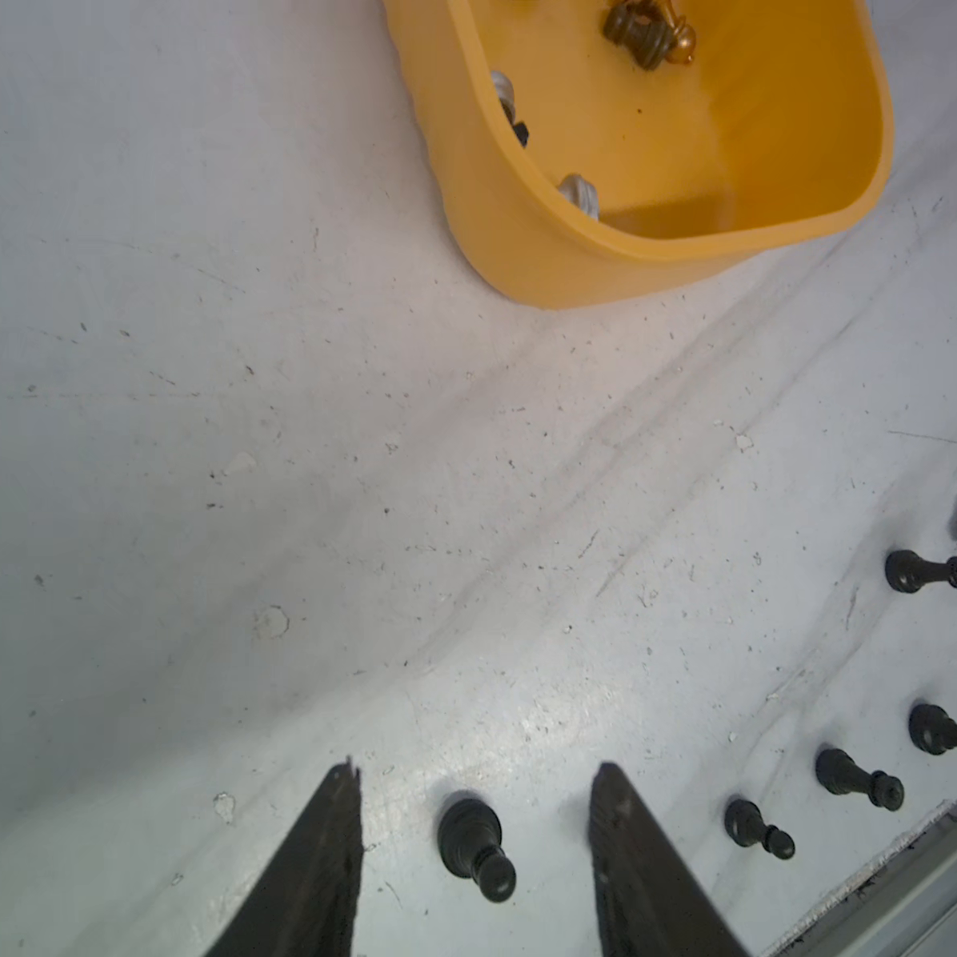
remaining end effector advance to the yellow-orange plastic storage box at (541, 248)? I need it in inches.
4.2 inches in the pointing direction.
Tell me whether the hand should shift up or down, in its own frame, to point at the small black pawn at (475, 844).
You'd move down.
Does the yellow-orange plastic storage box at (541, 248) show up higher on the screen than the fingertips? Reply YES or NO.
YES.
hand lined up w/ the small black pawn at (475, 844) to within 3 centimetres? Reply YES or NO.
NO
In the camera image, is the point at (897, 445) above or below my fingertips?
The point at (897, 445) appears above the fingertips in the camera image.
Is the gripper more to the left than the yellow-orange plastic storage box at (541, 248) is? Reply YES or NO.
YES
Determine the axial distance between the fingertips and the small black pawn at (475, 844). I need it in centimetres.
It's 3.7 centimetres.
